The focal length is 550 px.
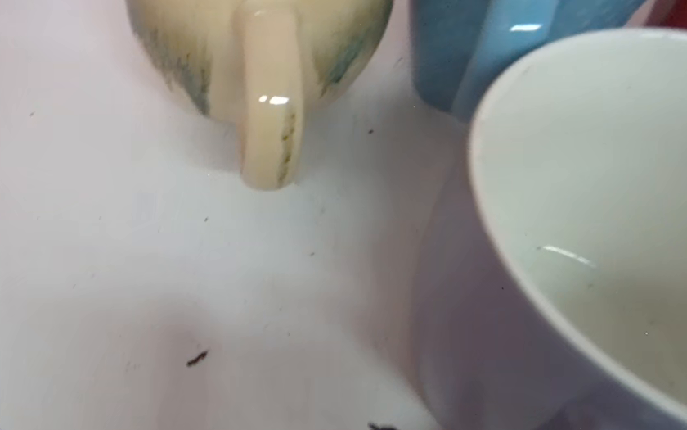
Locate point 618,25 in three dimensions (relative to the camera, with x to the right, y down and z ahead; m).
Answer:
(0.082, -0.057, 0.198)

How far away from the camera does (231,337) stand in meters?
0.185

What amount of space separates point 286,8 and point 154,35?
51 millimetres

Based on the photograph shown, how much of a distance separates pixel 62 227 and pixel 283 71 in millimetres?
111

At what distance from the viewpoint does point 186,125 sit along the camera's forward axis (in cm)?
22.8

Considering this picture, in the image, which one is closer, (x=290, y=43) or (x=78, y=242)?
(x=290, y=43)

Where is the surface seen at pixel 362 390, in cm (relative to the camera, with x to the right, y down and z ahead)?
(0.3, 4.9, 18.4)

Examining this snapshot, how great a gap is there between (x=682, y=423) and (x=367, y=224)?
12.1 centimetres

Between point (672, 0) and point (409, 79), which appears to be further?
point (409, 79)

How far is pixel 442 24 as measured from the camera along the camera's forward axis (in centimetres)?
20.2

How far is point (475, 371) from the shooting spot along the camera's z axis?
0.139 metres

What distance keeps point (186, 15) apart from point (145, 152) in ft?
0.241

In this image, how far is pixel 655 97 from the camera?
15.8 cm

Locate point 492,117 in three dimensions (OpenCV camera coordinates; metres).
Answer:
(0.031, -0.021, 0.134)

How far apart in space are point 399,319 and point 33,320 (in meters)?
0.125

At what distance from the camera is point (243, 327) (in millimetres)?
188

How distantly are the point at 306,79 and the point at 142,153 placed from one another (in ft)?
0.264

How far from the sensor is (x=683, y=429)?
0.342 feet

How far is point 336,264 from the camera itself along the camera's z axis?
0.671 ft

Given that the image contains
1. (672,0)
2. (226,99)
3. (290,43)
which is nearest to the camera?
(290,43)

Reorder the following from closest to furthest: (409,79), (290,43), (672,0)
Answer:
(290,43) → (672,0) → (409,79)

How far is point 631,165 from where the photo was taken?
177 mm
